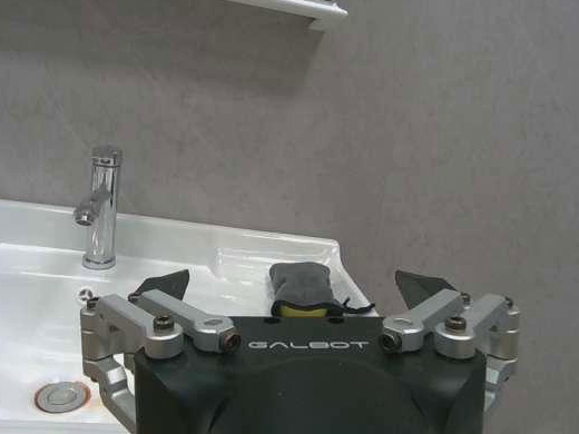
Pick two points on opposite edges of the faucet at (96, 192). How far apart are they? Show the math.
Physical size ≈ 19.6 cm
Edge pixels: (92, 268), (100, 146)
Apparent size = √((100 − 92)² + (268 − 146)²) = 122 px
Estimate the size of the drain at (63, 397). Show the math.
Physical size ≈ 6.7 cm
Edge pixels: (35, 397), (88, 397)
Apparent size = 88 − 35 = 53 px
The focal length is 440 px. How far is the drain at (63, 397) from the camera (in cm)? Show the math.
Depth = focal length × physical size ÷ apparent size = 440 × 6.7 ÷ 53 = 55.6 cm
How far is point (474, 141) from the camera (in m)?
0.827
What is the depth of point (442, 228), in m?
0.850
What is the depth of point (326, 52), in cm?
76.0
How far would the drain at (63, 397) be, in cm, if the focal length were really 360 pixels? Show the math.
Depth = focal length × physical size ÷ apparent size = 360 × 6.7 ÷ 53 = 45.5 cm
